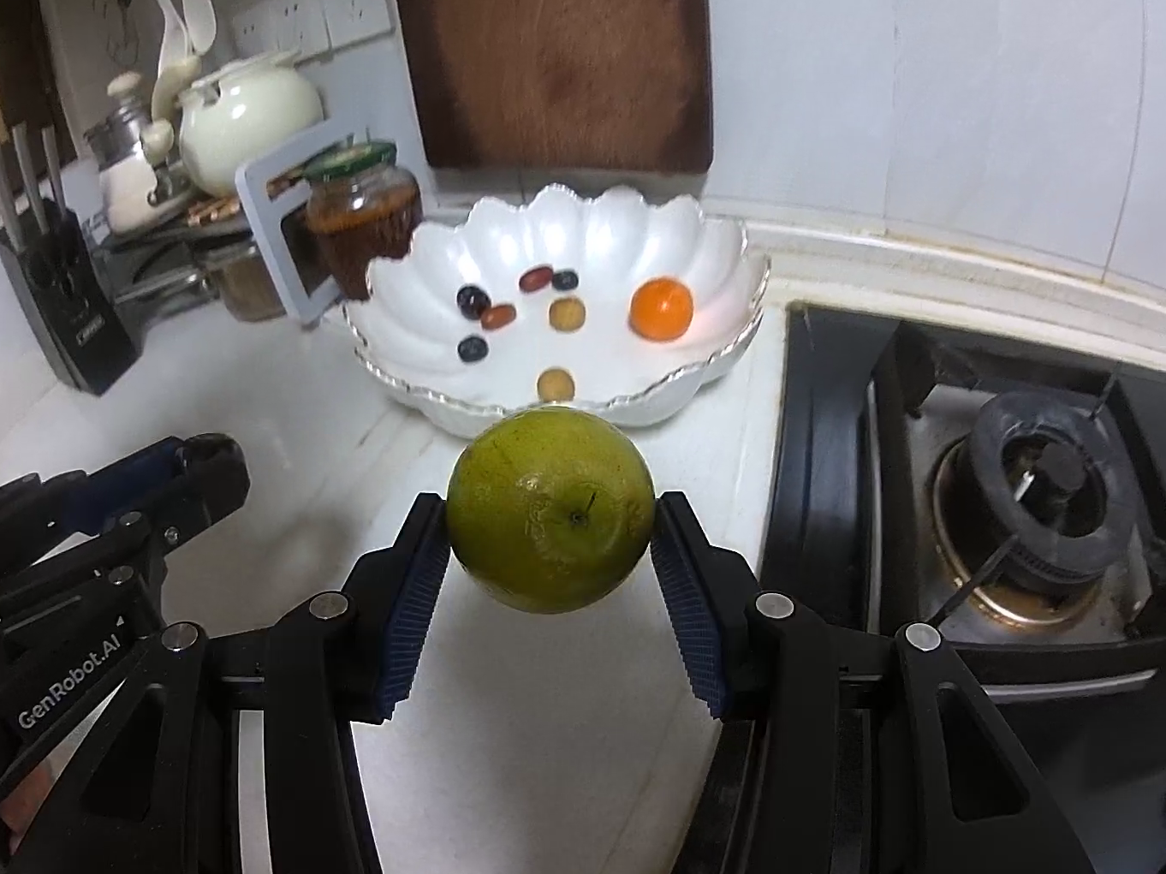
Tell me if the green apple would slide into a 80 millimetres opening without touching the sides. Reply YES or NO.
YES.
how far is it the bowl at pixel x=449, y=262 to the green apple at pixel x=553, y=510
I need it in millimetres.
361 millimetres.
